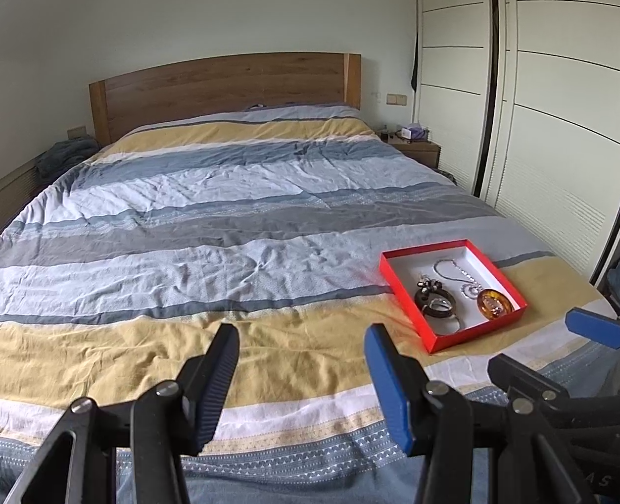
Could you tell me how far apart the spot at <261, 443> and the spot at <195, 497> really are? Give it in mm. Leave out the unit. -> 97
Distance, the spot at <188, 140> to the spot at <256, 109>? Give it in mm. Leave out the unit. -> 501
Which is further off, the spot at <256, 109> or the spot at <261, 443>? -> spot at <256, 109>
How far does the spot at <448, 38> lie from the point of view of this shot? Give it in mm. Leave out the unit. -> 1475
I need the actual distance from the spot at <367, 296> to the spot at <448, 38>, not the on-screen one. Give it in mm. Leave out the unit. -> 1946
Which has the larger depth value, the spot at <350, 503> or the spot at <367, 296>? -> spot at <367, 296>
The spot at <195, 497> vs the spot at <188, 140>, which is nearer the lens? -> spot at <195, 497>
